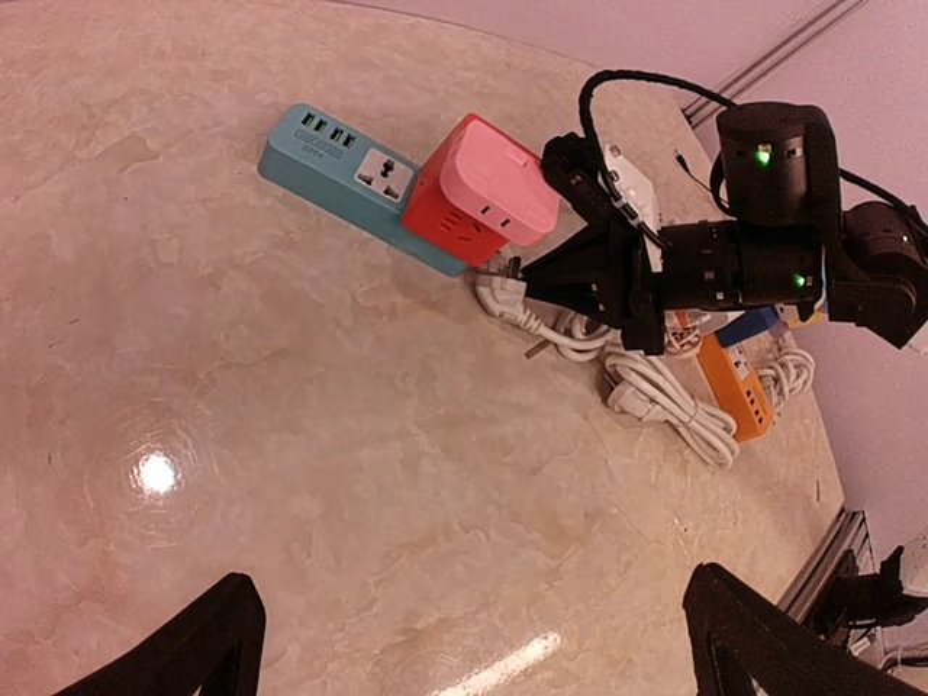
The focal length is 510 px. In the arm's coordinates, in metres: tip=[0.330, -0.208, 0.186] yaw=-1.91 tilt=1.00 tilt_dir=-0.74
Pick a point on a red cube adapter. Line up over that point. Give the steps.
Red cube adapter: at (482, 195)
Spot straight below the gripper: (290, 577)
Gap right in the picture ≈ 0.052 m
Gap up in the picture ≈ 0.180 m
Picture right, in the arm's axes = (cos(yaw), sin(yaw)) = (cos(-1.91), sin(-1.91)) = (-0.333, -0.943)
Picture up, in the arm's axes = (-sin(yaw), cos(yaw)) = (0.943, -0.333)
Move = gap right * picture right + gap up * picture up = 0.052 * (-0.333, -0.943) + 0.180 * (0.943, -0.333) = (0.152, -0.109) m
Target = tip + move = (0.330, -0.208) + (0.152, -0.109) = (0.482, -0.317) m
Distance to move = sqrt(0.152^2 + (-0.109)^2) = 0.187 m
Lined up to begin with (within 0.02 m)? 0.187 >= 0.02, so no
